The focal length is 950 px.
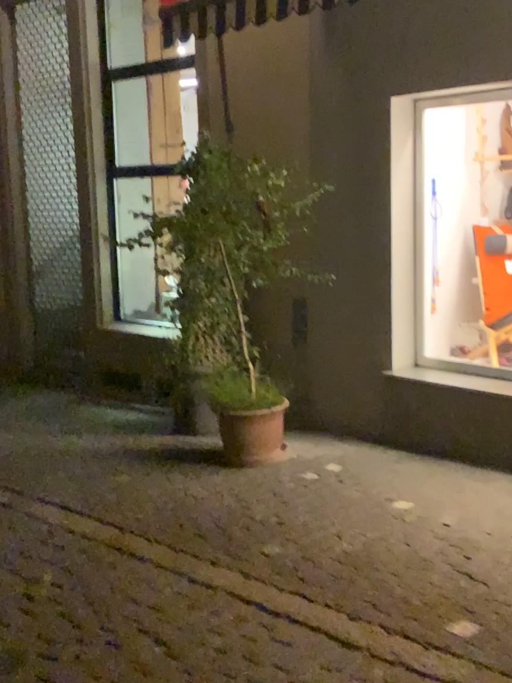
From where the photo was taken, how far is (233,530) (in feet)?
15.9

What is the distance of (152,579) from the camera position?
4.32 meters

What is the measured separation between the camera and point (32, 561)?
15.1 feet

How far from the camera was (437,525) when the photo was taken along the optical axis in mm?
4656

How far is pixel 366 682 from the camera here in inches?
129

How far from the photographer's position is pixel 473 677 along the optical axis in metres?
3.23

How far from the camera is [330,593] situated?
401 centimetres
